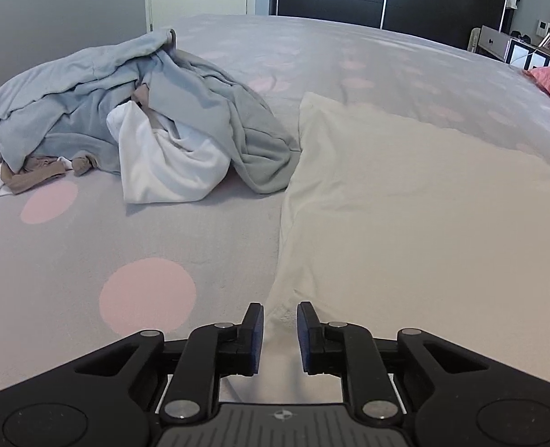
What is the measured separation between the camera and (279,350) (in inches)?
7.51

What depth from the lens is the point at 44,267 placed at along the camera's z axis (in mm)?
238

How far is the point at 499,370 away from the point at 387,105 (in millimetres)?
534

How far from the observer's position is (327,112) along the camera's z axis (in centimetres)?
46.6

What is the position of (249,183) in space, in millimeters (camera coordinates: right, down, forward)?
(-23, -36, 301)

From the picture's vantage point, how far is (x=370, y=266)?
0.252 metres

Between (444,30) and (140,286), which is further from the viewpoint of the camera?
(444,30)

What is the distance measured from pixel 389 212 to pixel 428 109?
13.85 inches

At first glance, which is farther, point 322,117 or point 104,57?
point 322,117

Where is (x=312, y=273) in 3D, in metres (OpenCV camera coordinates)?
(0.027, 0.035, 0.237)

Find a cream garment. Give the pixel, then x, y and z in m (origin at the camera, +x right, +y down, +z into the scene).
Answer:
[439, 217], at (0.161, -0.006, 0.306)

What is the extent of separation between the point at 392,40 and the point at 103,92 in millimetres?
1094

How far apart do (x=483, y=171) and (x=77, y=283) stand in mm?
477

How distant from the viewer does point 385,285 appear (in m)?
0.239

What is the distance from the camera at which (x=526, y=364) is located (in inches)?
7.22

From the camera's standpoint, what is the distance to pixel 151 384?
0.253ft

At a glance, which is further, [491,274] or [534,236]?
[534,236]

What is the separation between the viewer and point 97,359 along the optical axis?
0.076 metres
